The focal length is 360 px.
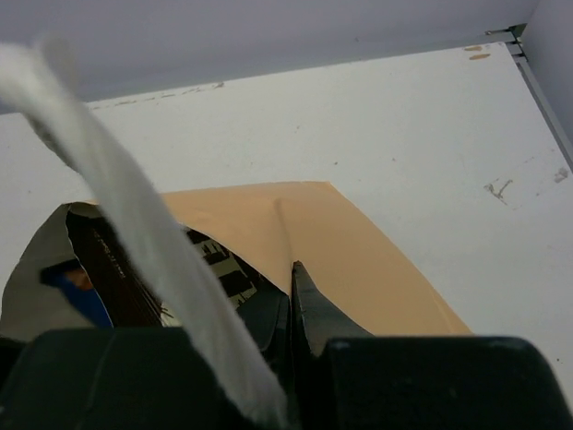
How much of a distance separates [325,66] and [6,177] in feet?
1.69

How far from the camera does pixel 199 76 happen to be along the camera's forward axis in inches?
23.74

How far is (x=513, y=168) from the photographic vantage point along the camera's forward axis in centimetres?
45.2

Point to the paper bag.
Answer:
(360,271)

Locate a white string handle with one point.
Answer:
(140,225)

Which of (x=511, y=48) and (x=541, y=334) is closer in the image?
(x=541, y=334)

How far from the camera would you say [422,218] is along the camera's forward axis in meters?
0.44

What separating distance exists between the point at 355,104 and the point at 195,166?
248mm

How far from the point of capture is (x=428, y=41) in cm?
58.4

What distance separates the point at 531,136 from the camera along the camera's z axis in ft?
1.54

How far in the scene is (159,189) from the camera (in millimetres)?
503

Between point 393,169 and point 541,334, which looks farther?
point 393,169

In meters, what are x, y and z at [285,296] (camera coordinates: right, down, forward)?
(0.000, 0.024, 0.106)

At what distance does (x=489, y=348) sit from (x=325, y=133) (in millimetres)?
498

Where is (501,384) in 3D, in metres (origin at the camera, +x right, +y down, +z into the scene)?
(0.018, 0.015, 0.030)

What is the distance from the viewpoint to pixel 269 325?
0.08 meters

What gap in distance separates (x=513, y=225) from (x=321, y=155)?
0.822ft

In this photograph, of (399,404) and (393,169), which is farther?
(393,169)

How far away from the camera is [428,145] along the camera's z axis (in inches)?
19.02
